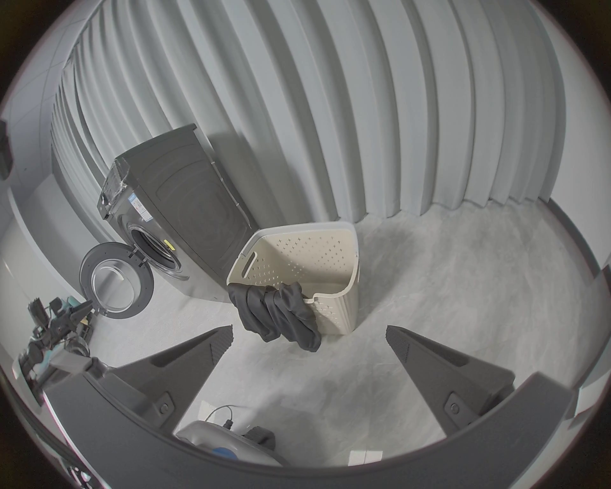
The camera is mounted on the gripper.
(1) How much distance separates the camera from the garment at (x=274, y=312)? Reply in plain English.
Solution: 406 mm.
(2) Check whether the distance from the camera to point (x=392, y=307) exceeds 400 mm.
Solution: Yes
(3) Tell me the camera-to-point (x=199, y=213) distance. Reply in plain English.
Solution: Roughly 609 mm from the viewpoint.
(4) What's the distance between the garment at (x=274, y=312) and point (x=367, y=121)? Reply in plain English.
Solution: Around 847 mm.
